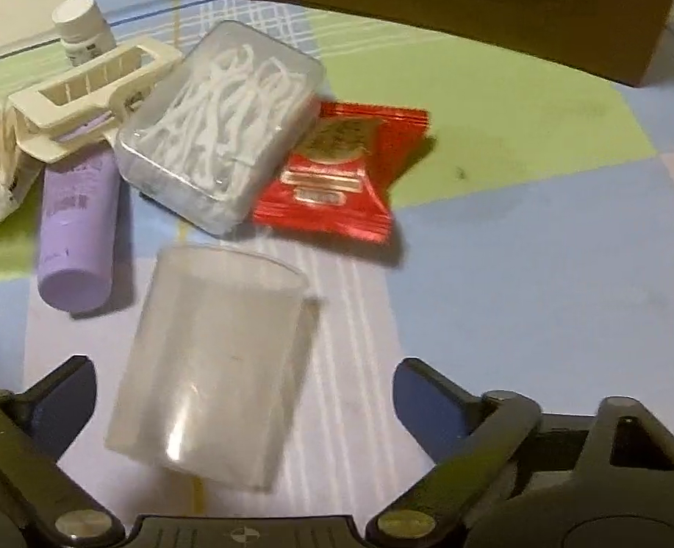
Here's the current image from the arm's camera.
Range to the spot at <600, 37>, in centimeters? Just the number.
23.0
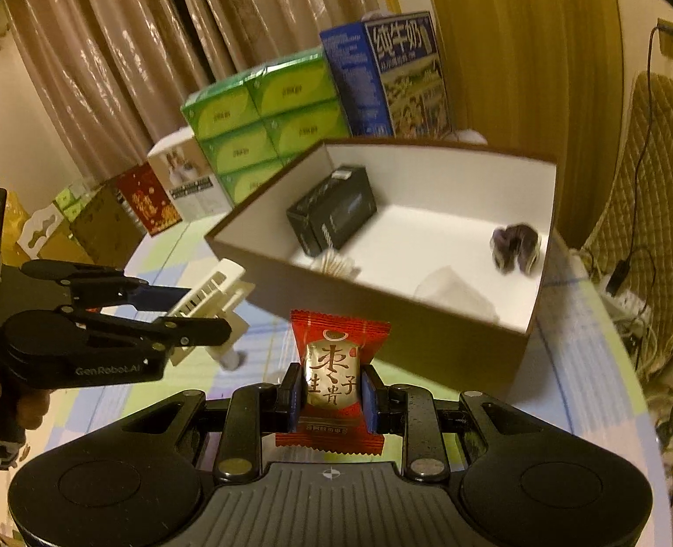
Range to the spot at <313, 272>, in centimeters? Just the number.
25.6
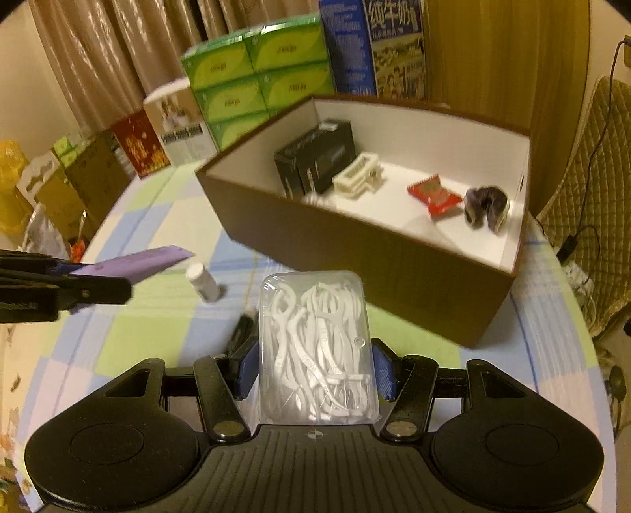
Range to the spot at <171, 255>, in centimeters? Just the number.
20.7
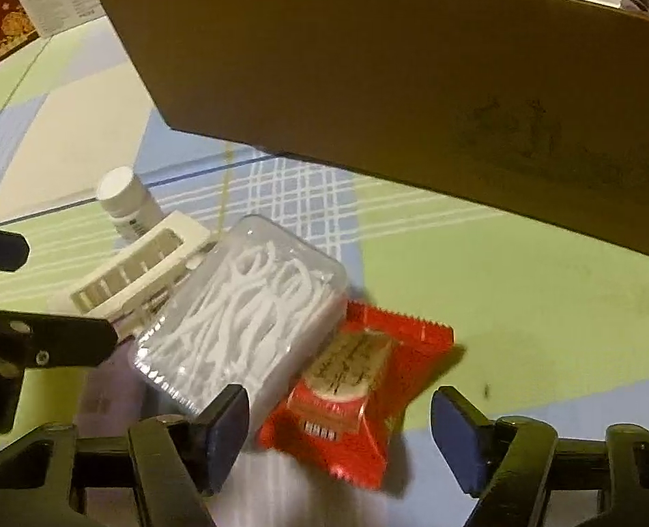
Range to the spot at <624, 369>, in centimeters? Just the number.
17.8
